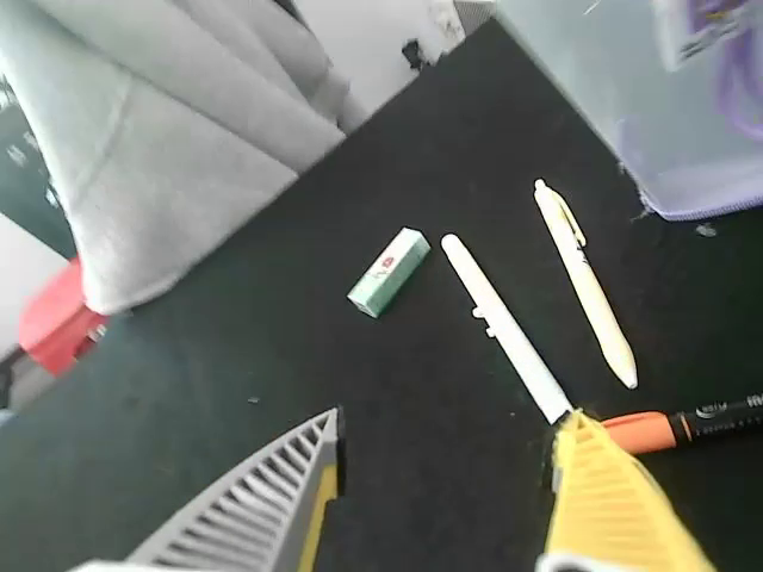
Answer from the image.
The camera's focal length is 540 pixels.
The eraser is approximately two centimetres in width.
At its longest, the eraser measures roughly six centimetres.
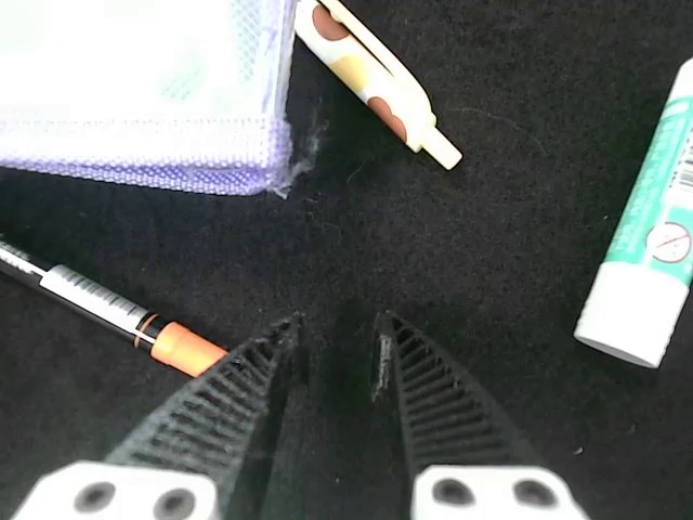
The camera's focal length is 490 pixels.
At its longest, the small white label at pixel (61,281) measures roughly three centimetres.
